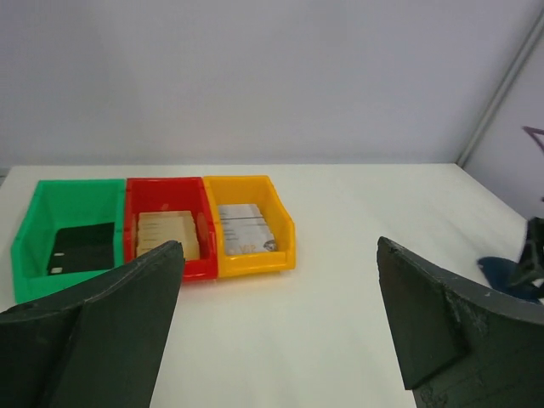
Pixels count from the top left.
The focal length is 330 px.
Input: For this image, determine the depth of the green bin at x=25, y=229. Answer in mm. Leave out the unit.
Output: 420
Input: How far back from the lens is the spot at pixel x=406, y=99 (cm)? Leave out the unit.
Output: 82.0
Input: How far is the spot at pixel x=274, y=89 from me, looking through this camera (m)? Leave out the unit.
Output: 0.703
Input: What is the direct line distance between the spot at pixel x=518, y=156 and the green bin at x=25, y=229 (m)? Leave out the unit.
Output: 1.070
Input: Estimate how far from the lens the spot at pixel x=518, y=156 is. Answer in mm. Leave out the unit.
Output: 868
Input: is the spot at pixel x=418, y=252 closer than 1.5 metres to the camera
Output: Yes
